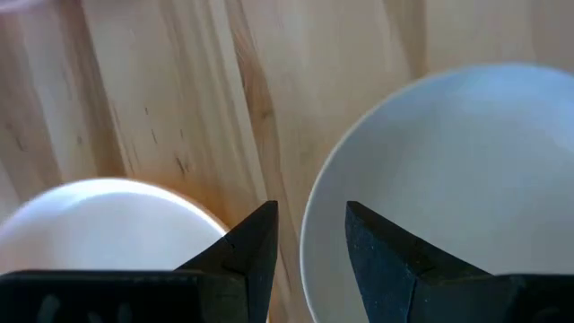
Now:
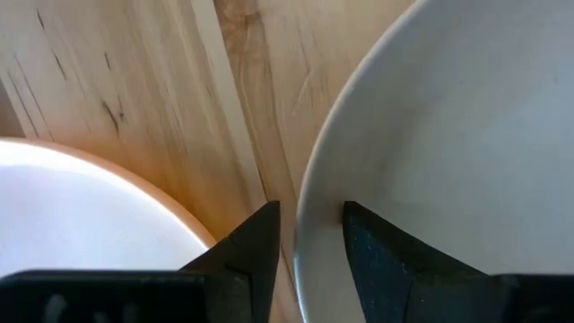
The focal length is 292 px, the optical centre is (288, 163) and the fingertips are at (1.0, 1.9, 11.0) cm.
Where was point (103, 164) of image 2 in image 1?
[174, 193]
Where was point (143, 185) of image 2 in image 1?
[199, 206]
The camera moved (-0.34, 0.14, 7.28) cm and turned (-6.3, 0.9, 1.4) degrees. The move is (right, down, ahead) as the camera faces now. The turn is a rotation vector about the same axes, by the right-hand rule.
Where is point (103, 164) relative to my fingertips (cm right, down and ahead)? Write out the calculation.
Match in image 1: (174, 193)
Lens distortion: small
With the camera's turn undone = (174, 193) rotated by (6.3, -0.9, -1.4) degrees = (170, 164)
Disparity in x = 170 - 103 = 67 px
Pixels from centre = 170 - 288 = -118 px
Depth = (focal length * move right - pixels from centre * move ahead) / disparity = (292 * (-0.34) - (-118) * 7.28) / 67 = (-99.28 - (-859.04)) / 67 = 759.76 / 67 = 11.3 cm
Right of the camera = (x - centre x) * depth / focal length = (103 - 288) * 11.3 / 292 = -7.2 cm
Down from the camera = (y - centre y) * depth / focal length = (164 - 163) * 11.3 / 292 = 0.0 cm
From the fingertips = (right, down, depth) - fingertips = (-7.2, 0.0, 11.3) - (1.0, 1.9, 11.0) = (-8.2, -1.9, 0.3) cm
Between the fingers? no
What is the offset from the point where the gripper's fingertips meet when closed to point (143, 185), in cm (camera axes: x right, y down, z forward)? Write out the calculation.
Match in image 1: (199, 206)
Lens distortion: small
With the camera's turn undone = (199, 206) rotated by (6.3, -0.9, -1.4) degrees = (196, 176)
Disparity in x = 196 - 143 = 53 px
Pixels from centre = 196 - 288 = -92 px
Depth = (focal length * move right - pixels from centre * move ahead) / disparity = (292 * (-0.34) - (-92) * 7.28) / 53 = (-99.28 - (-669.76)) / 53 = 570.48 / 53 = 10.8 cm
Right of the camera = (x - centre x) * depth / focal length = (143 - 288) * 10.8 / 292 = -5.4 cm
Down from the camera = (y - centre y) * depth / focal length = (185 - 163) * 10.8 / 292 = 0.8 cm
From the fingertips = (right, down, depth) - fingertips = (-5.4, 0.8, 10.8) - (1.0, 1.9, 11.0) = (-6.4, -1.1, -0.2) cm
Between the fingers? no
